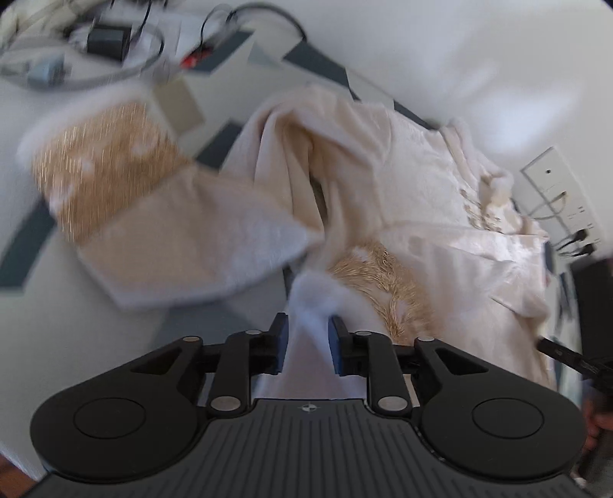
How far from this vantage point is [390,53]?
0.35 metres

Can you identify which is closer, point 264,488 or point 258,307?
point 264,488

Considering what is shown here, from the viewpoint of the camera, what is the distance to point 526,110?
34.6cm

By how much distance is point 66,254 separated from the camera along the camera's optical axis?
144 millimetres

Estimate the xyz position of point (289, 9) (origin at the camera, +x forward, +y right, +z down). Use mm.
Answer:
(320, -28, -369)

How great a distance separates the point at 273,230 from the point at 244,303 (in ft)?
0.18

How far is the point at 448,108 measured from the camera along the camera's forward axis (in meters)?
0.40

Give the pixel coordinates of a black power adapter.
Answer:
(107, 38)

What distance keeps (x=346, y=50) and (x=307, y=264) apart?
359mm

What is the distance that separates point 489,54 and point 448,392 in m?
0.48

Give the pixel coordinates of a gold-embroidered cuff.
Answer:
[100,172]

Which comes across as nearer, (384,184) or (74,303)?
(74,303)

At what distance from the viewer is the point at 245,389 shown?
6.6 cm

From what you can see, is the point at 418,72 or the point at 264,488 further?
the point at 418,72

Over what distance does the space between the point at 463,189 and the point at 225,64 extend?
0.37 meters

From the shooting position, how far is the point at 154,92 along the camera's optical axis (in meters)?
0.22

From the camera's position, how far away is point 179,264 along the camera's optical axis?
187 millimetres

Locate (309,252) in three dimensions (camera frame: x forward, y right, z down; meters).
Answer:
(0.227, 0.001, 0.000)

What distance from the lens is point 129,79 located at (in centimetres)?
21.3
